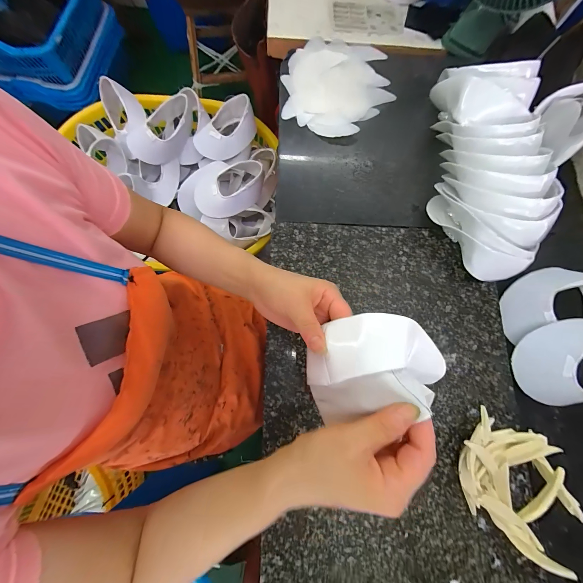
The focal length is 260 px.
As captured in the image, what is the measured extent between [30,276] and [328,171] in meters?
0.41

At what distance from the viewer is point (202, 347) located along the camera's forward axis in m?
0.44

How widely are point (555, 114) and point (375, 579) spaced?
68.0cm

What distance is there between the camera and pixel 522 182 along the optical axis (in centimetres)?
31.3

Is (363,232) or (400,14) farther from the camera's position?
(400,14)

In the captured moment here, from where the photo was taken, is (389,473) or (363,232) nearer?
(389,473)

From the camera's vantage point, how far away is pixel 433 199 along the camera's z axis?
0.41 m

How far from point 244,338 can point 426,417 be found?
34.4 centimetres

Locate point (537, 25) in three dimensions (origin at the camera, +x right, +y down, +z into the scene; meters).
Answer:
(0.444, -0.481, 0.470)

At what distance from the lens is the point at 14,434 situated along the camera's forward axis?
0.556 feet

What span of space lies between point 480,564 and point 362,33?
88.5 centimetres

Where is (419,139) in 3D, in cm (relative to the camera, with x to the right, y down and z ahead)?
(22.4, -26.6, 45.5)

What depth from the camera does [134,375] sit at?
0.24m

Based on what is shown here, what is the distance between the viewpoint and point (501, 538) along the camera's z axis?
320mm

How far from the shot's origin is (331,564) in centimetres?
30.8

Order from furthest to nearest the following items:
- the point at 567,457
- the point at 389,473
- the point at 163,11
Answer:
the point at 163,11
the point at 567,457
the point at 389,473

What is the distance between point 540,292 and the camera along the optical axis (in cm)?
38.0

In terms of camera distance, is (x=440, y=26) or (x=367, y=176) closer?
(x=367, y=176)

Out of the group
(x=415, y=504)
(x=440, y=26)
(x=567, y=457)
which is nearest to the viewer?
(x=415, y=504)

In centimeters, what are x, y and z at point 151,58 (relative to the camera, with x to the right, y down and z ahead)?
(-82.7, -137.4, 153.6)

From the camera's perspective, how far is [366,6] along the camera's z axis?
1.811ft

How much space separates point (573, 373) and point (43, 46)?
1.70 m

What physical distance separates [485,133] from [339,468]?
42.7 centimetres
